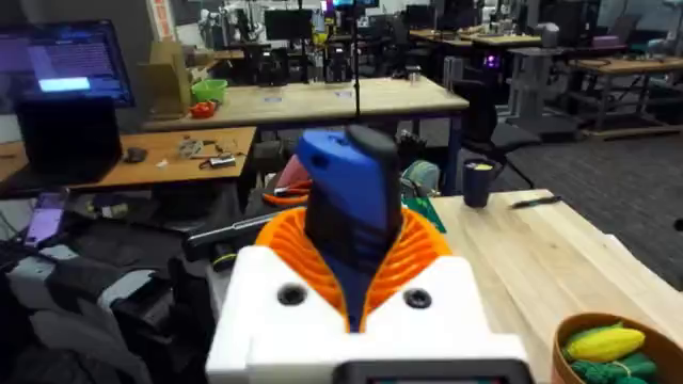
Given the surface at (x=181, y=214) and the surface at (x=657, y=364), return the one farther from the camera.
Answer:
The surface at (x=181, y=214).
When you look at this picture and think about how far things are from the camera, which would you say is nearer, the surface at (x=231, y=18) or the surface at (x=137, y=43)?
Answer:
The surface at (x=137, y=43).
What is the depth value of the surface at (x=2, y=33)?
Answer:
About 1.51 m.
